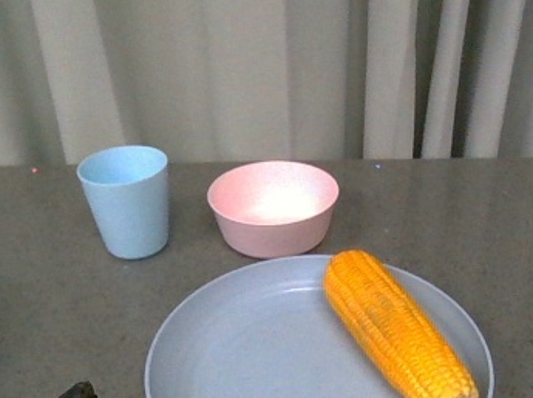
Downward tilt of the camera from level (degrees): 28 deg
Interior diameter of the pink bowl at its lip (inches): 4.2in
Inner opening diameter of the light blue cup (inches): 2.7in
